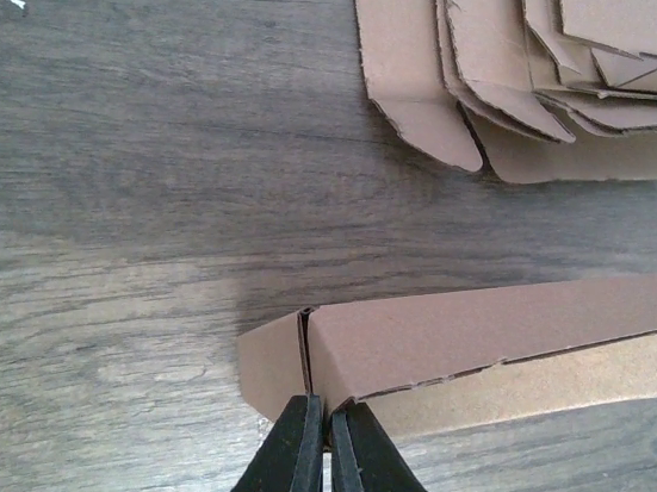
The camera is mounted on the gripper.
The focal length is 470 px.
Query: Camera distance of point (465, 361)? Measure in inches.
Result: 3.6
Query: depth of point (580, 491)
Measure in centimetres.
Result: 27.1
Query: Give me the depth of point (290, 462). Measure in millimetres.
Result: 64
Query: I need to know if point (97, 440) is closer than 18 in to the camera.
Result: Yes
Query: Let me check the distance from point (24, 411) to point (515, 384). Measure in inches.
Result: 7.9
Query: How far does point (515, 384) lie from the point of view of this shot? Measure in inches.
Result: 3.8
